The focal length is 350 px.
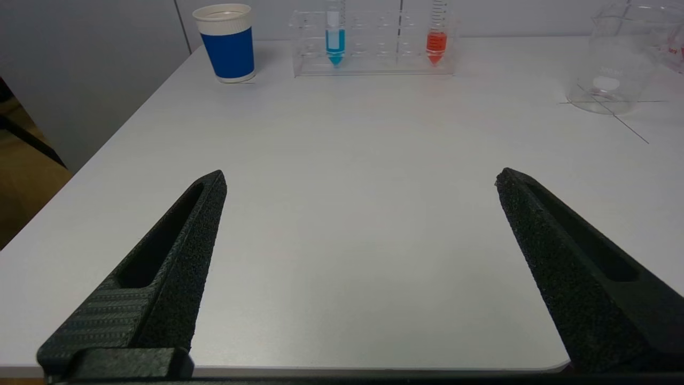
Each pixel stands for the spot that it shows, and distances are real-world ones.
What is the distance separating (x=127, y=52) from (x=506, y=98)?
734 millimetres

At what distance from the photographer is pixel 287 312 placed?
0.771 feet

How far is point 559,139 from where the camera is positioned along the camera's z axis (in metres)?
0.384

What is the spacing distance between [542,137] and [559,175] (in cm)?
6.9

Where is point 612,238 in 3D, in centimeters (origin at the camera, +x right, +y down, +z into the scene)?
(22.2, 3.9, 27.7)

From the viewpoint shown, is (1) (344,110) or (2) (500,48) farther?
(2) (500,48)

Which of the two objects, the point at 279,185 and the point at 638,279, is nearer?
the point at 638,279

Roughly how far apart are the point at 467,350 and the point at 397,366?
0.045 metres

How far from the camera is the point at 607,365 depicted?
0.070 m

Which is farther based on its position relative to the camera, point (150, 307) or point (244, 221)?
point (244, 221)

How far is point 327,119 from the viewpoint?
1.393 feet

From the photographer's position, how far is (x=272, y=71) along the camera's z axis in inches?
21.32

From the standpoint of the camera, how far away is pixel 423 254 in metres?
0.268

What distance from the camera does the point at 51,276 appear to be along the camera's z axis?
0.871ft

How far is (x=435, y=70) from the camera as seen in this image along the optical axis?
520 millimetres

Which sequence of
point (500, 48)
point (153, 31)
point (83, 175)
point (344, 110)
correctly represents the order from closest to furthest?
point (83, 175), point (344, 110), point (500, 48), point (153, 31)

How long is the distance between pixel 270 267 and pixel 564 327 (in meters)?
0.210

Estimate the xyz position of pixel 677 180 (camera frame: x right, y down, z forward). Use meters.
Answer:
(0.325, -0.009, 0.328)

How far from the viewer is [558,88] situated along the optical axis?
1.567 ft

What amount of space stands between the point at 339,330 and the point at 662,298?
0.182 m

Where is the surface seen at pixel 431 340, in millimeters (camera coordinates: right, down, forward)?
(59, 95, 217)

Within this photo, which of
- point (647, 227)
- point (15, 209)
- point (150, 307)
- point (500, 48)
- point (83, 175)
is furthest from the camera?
point (15, 209)
